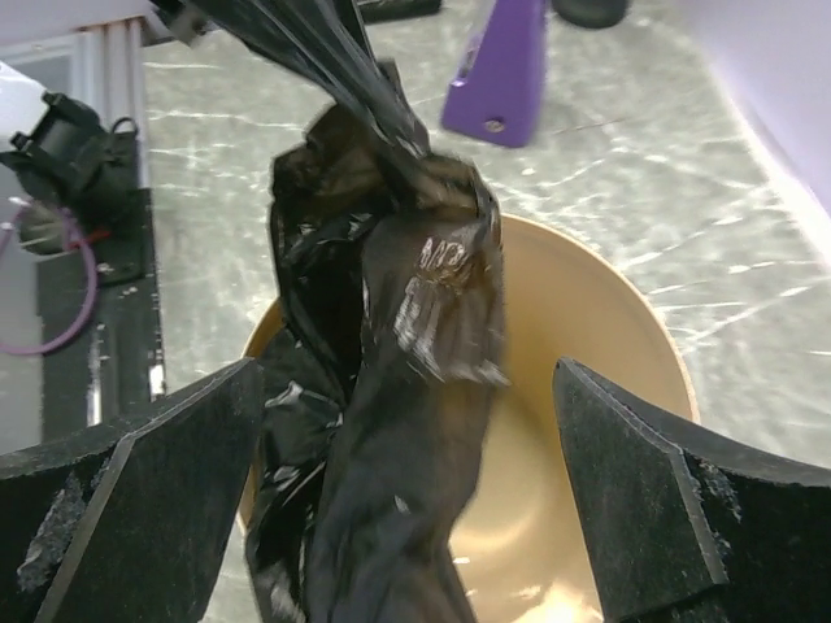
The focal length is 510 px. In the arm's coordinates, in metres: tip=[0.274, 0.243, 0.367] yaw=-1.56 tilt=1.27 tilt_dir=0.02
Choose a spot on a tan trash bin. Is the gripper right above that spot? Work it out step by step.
Tan trash bin: pixel (517, 544)
Going straight down, the gripper lands at: (408, 380)
Offset right in the image: about 0.083 m
Offset up in the image: about -0.057 m
Image right, in the arm's axes = (cos(yaw), sin(yaw)) = (cos(-1.56), sin(-1.56)) = (0.011, -1.000)
Image up, in the arm's axes = (-sin(yaw), cos(yaw)) = (1.000, 0.011)
Move = offset right * image right + offset up * image up = 0.083 * (0.011, -1.000) + (-0.057) * (1.000, 0.011) = (-0.056, -0.084) m
Target = tip + move = (0.274, 0.243) + (-0.056, -0.084) = (0.218, 0.159) m
Length of the move = sqrt((-0.056)^2 + (-0.084)^2) = 0.101 m
Lined up (within 0.02 m)? 0.101 >= 0.02, so no
